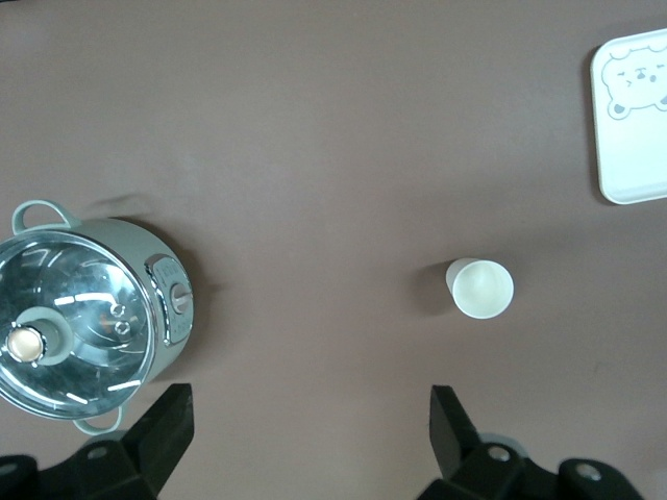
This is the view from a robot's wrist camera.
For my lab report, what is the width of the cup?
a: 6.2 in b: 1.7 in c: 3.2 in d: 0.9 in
c
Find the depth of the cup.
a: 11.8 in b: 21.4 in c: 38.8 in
b
